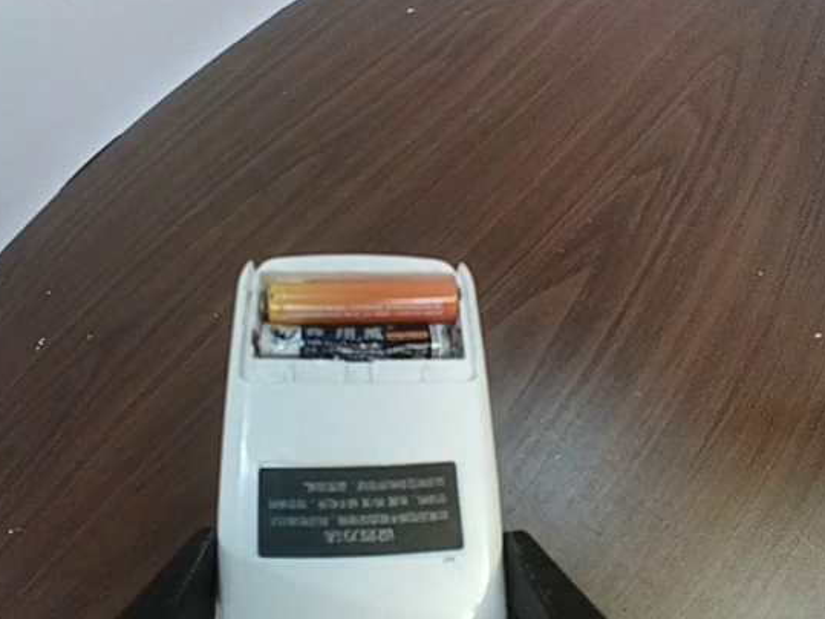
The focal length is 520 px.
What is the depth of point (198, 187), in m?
0.36
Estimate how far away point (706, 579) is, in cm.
14.5
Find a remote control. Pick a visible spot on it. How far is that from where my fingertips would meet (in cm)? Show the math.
Where the fingertips would meet: at (362, 557), depth ≈ 9.3 cm
Remote control: at (357, 445), depth ≈ 9.4 cm
Ahead = object depth - fingertip depth = 9.4 - 9.3 = 0.1 cm
Right of the fingertips ≈ -0.1 cm
Down from the fingertips ≈ -2.4 cm
Total distance = √(ahead² + right² + down²) = √(0.1² + (-0.1)² + (-2.4)²) = 2.4 cm
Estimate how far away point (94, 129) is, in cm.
45.9
